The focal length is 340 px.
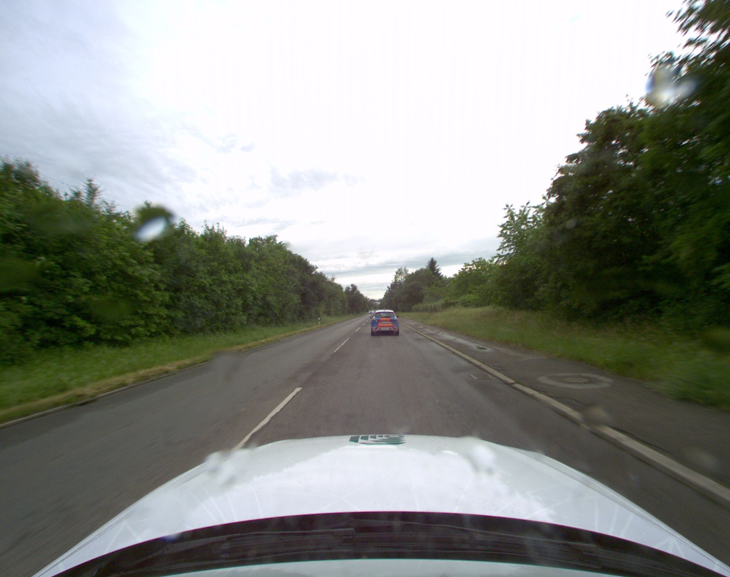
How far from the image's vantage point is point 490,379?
7002 mm

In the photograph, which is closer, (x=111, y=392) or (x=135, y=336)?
(x=111, y=392)

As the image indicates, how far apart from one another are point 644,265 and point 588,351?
5442 mm

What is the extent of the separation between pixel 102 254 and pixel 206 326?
8178mm

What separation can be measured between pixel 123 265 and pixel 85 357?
4.08 m

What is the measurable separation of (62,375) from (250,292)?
62.4 feet

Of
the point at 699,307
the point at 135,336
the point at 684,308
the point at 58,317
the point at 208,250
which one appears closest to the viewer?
the point at 699,307

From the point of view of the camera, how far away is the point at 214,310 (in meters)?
20.8

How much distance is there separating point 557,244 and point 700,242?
5875 mm

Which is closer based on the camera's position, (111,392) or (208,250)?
(111,392)

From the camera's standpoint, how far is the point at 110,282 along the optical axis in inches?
582

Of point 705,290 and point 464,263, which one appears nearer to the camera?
point 705,290

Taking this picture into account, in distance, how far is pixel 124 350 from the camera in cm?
1365

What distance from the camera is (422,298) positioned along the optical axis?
6613 cm

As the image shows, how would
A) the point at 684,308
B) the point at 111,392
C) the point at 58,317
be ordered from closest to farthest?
the point at 111,392, the point at 684,308, the point at 58,317

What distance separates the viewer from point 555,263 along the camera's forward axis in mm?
13308

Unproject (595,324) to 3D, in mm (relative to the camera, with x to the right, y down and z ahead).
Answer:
(8881, 1361, 12650)

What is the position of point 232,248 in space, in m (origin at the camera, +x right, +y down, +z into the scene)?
(-10.41, -3.03, 26.87)

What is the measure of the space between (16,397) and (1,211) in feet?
20.7

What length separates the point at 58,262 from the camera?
524 inches

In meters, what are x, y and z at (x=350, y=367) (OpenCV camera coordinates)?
(-0.38, 2.11, 8.92)

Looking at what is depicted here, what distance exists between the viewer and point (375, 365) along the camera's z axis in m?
9.20

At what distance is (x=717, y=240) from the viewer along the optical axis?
7.19 metres
